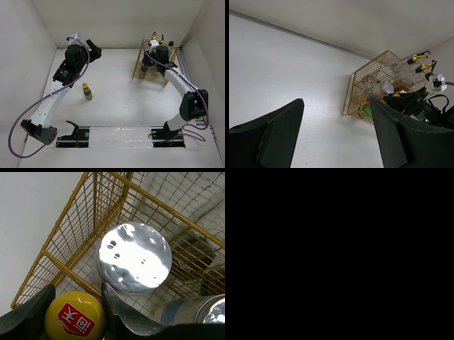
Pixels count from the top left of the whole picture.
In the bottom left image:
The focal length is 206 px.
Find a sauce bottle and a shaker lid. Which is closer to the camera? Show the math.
Sauce bottle: pixel (75, 322), depth ~ 10.0 cm
Shaker lid: pixel (133, 257), depth ~ 15.2 cm
Compare the depths: 10.0 < 15.2
Closer: sauce bottle
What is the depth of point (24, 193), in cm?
37.4
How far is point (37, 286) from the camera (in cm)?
33.9
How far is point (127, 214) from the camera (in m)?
0.354
